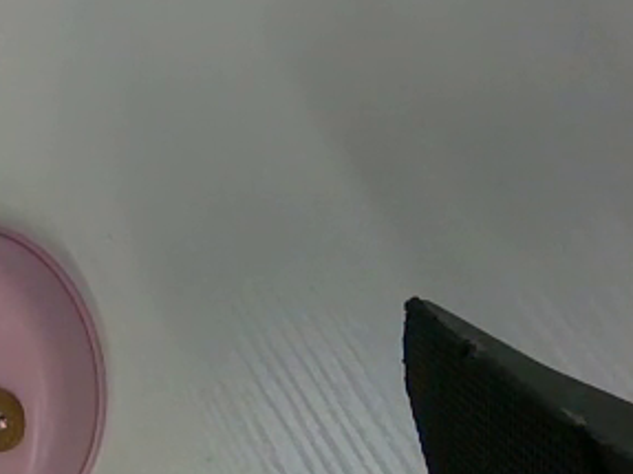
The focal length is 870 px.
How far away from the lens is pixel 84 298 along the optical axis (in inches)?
10.63

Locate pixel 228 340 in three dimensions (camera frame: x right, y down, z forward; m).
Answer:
(-0.026, 0.030, 0.254)

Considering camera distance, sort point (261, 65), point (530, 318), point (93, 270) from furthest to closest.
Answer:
point (93, 270), point (261, 65), point (530, 318)

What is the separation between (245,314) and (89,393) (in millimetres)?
57

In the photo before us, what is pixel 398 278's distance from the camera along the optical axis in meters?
0.24

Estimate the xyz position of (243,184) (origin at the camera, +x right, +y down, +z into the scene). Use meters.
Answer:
(-0.021, -0.015, 0.252)

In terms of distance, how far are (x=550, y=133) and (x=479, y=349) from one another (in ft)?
0.38

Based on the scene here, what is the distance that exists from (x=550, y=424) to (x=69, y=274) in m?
0.20

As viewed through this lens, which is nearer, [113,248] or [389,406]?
[389,406]

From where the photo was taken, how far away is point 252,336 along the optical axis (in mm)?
252

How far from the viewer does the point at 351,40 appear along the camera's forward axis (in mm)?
240

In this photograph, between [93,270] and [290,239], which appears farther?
[93,270]

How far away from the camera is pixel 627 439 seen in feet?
0.31

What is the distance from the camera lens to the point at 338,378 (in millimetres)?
244

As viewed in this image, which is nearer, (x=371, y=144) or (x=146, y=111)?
(x=371, y=144)

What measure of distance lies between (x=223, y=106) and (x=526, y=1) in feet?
0.28

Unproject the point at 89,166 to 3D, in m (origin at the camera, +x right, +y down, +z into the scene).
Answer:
(-0.072, -0.023, 0.268)

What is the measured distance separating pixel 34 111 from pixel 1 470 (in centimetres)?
11.6

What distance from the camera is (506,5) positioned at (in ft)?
0.75

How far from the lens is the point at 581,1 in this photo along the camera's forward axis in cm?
22.2

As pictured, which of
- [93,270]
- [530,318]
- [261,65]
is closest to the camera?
[530,318]

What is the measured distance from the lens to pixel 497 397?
0.11m

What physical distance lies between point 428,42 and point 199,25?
6.8 cm
